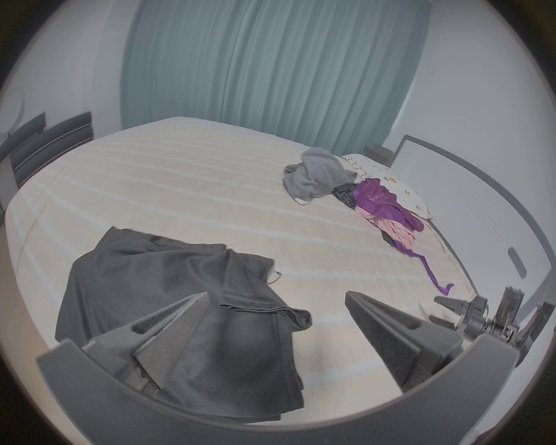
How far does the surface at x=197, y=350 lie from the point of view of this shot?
Looking through the camera, the surface at x=197, y=350 is about 110 millimetres away.
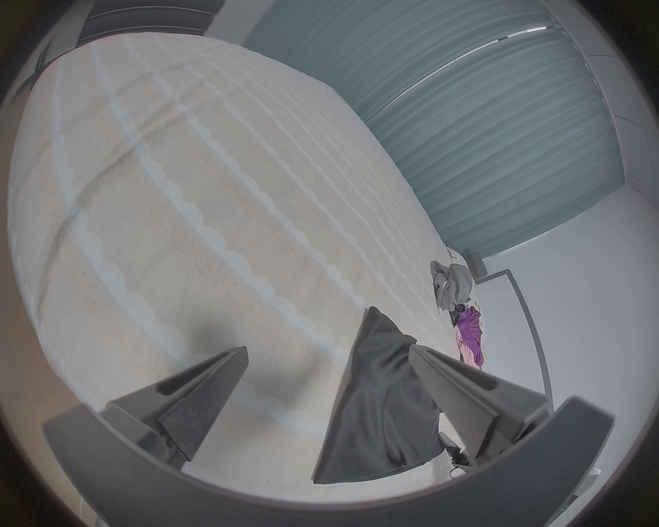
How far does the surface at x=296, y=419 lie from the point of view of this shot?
Looking through the camera, the surface at x=296, y=419 is about 117 millimetres away.
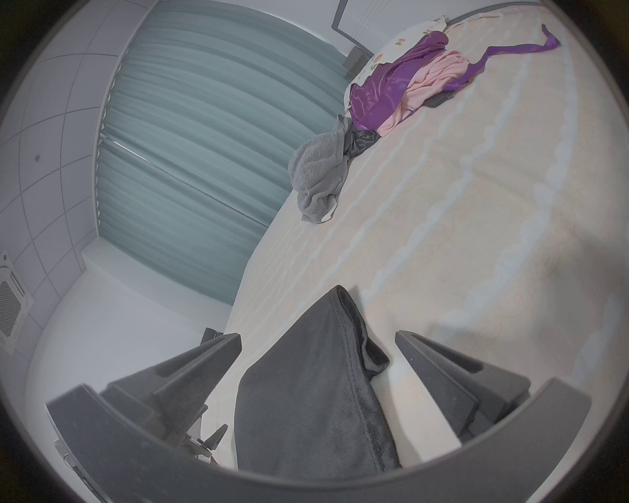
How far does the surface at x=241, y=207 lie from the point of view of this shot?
Looking through the camera, the surface at x=241, y=207 is about 1557 millimetres away.
